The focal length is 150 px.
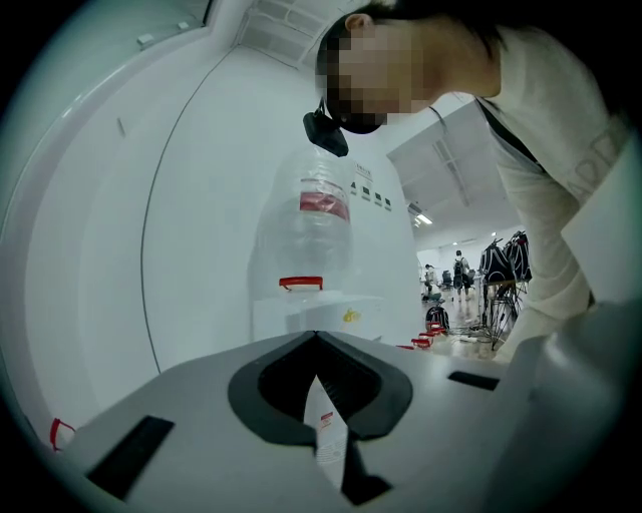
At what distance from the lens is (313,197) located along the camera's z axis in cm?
37.1

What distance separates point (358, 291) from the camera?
742 mm

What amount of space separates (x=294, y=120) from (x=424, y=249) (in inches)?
286.92

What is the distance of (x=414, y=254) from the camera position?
1261mm

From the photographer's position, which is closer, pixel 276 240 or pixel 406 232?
pixel 276 240

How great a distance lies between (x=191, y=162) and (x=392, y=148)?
72.12 inches

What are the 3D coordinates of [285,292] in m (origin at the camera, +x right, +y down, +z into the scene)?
(-0.092, 0.094, 0.389)

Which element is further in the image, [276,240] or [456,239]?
[456,239]

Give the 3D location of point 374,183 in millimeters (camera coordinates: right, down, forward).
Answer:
(426, -573, 1077)

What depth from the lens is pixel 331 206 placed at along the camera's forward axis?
0.385m

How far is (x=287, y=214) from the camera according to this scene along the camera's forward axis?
0.376 meters

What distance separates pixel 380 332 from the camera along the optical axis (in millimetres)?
355

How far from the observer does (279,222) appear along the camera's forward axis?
1.267ft

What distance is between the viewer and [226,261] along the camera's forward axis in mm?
433

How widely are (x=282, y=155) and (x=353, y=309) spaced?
0.721 meters

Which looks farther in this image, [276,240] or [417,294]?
[417,294]

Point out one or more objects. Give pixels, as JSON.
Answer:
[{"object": "large clear bottle", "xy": [316, 225]}]

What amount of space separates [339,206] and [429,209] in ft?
23.061
